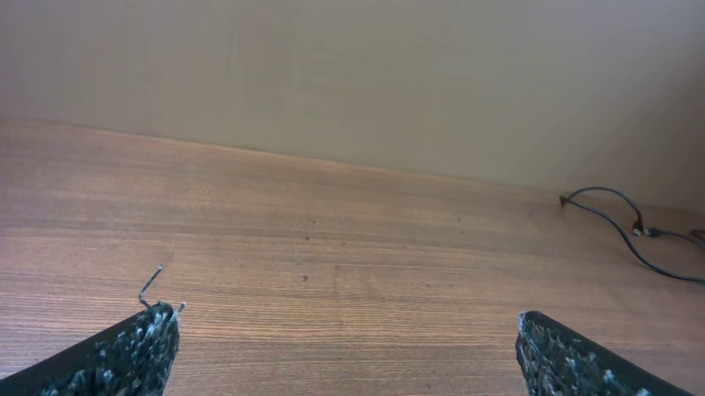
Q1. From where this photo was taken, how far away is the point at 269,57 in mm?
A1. 539 millimeters

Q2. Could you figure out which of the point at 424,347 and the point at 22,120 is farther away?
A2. The point at 22,120

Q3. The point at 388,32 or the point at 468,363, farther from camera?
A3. The point at 388,32

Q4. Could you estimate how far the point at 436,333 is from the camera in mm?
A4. 335 millimeters

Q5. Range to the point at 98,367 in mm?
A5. 66 millimeters

